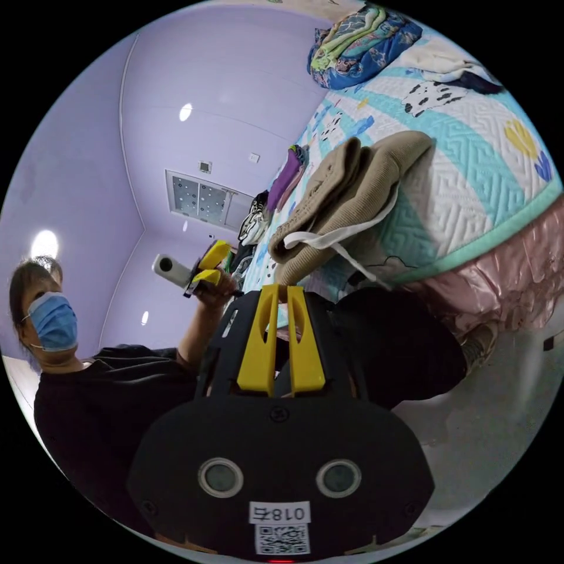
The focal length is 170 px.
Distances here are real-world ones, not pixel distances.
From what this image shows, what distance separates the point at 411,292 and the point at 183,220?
10.847ft

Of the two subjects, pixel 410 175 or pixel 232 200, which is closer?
pixel 410 175

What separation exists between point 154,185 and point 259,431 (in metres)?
3.07

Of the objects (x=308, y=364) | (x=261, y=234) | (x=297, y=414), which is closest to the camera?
(x=297, y=414)

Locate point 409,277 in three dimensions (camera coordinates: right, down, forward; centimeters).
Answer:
(16.7, -1.4, 17.9)

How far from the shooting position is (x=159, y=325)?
2.54 metres

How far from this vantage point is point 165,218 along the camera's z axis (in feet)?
8.24

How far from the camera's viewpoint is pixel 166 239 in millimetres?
2996

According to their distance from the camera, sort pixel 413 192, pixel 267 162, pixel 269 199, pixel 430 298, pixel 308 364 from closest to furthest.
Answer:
pixel 308 364 → pixel 413 192 → pixel 430 298 → pixel 269 199 → pixel 267 162

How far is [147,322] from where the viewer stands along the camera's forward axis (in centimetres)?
244.4

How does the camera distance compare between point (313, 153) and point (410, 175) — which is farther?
point (313, 153)

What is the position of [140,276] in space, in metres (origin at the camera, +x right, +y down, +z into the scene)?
(-2.776, -0.231, 2.584)

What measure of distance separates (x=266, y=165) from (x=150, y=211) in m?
2.42

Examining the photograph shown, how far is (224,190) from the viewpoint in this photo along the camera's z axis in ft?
6.38

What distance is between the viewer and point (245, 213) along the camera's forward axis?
235.6cm

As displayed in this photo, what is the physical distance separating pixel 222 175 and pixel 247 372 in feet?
7.56

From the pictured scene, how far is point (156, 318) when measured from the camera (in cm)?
254.5

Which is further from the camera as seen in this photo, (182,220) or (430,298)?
(182,220)

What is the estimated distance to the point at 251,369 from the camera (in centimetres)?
6.5

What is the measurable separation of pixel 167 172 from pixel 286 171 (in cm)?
209.0

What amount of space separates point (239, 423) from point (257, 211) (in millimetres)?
1098

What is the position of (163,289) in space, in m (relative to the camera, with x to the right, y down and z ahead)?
(-2.265, 0.034, 2.735)

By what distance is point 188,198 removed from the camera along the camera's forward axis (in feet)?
6.88
